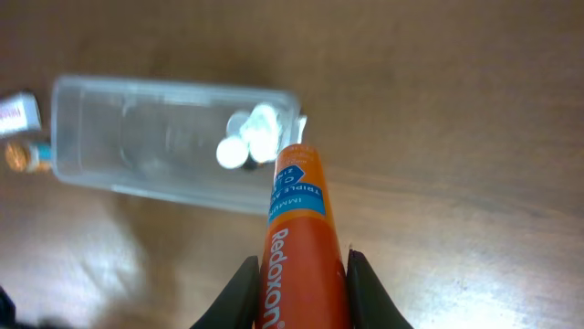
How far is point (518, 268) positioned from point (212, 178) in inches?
16.62

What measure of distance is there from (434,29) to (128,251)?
562mm

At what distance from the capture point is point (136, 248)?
0.49 metres

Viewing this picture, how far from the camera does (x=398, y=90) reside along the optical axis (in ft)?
1.25

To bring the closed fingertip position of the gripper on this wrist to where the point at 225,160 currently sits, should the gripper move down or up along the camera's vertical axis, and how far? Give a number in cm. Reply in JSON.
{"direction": "up", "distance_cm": 3.8}

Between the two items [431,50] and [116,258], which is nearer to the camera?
[431,50]

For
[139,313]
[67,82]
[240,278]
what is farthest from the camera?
[139,313]

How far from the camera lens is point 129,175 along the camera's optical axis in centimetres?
47.6

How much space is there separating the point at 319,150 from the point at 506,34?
0.863 ft

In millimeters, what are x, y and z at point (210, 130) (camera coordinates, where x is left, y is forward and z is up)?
(117, 439, 49)

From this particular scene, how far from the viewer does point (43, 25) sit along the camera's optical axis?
1.624ft

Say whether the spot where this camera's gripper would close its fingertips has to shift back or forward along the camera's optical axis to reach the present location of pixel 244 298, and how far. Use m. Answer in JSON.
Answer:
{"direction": "back", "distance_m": 0.028}

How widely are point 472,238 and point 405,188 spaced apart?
102 mm

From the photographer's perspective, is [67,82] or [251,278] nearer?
[251,278]

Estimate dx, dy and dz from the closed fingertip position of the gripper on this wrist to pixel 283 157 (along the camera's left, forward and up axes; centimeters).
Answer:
(0.2, 3.7, 3.7)

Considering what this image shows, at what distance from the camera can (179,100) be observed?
0.45 meters

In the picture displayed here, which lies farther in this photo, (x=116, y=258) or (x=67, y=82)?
(x=116, y=258)

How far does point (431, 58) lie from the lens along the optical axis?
369mm

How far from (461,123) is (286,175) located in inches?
13.11

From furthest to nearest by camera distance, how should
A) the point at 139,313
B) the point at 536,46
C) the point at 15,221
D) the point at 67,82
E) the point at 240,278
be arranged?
1. the point at 15,221
2. the point at 139,313
3. the point at 67,82
4. the point at 536,46
5. the point at 240,278

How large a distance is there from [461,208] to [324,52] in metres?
0.27

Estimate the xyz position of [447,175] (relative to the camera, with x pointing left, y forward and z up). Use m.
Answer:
(-0.201, 0.373, -0.016)

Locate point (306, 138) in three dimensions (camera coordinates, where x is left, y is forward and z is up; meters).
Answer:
(-0.023, 0.410, 0.035)

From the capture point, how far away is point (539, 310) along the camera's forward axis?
361 mm

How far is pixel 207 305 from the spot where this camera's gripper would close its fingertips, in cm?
43.4

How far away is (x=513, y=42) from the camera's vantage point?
13.74 inches

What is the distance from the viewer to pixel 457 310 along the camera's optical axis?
381mm
